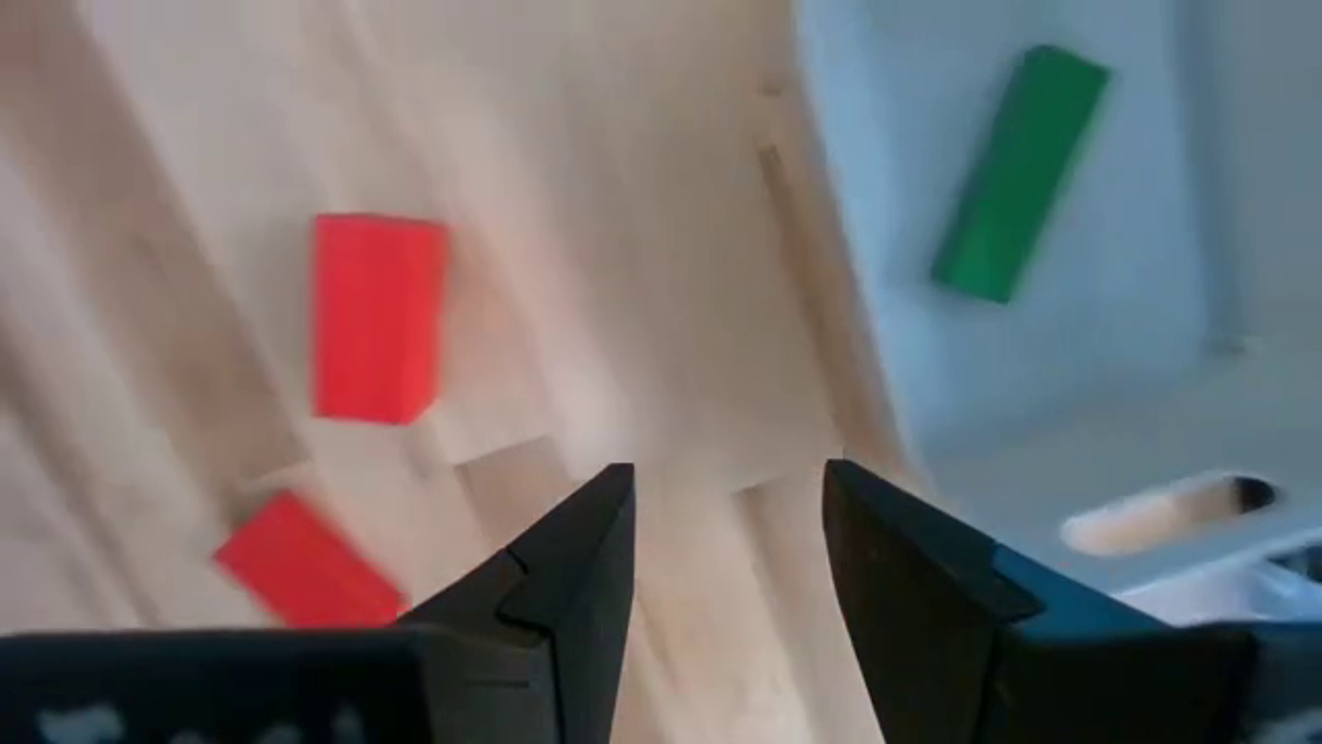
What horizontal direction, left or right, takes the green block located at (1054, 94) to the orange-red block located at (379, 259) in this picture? Left.
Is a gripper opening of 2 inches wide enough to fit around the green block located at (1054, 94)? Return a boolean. True
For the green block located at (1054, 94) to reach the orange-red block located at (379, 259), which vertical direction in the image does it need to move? Down.
